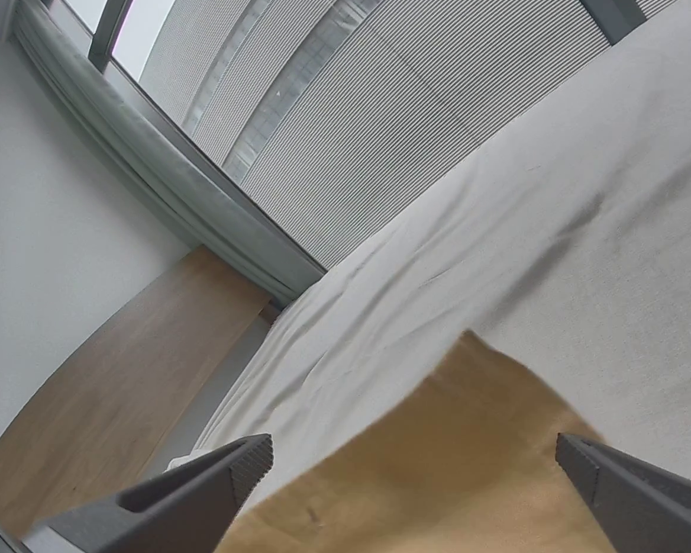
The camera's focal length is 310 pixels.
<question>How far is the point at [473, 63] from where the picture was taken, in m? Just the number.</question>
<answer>0.750</answer>
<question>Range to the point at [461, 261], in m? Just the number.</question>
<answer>0.308</answer>
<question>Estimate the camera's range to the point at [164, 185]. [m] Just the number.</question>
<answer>1.171</answer>
